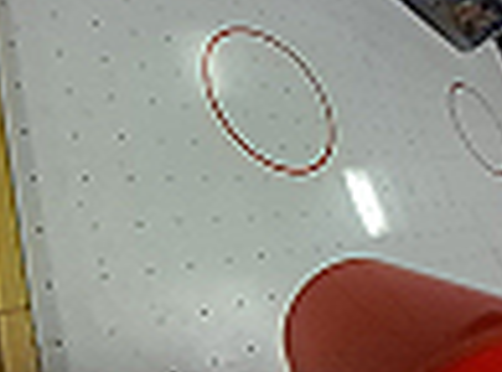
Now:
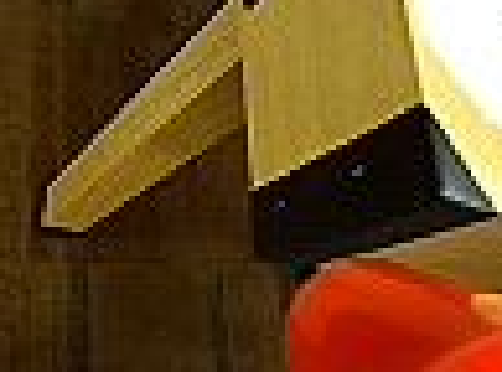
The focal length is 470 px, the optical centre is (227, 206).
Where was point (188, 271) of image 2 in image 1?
hidden
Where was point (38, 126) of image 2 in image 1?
out of view
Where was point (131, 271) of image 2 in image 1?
out of view
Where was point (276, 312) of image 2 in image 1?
hidden
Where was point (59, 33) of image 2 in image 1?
out of view
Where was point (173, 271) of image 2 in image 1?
hidden
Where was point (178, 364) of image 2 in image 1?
out of view
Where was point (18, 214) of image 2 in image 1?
out of view
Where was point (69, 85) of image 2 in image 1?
out of view
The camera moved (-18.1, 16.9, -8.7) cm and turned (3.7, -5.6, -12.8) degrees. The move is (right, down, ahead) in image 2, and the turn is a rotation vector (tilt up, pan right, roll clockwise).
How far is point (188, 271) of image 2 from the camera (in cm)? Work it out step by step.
In image 1: hidden, so can't triangulate
Estimated depth ~ 108.8 cm
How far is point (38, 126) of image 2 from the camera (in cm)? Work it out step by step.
In image 1: out of view, so can't triangulate
Estimated depth ~ 97.9 cm
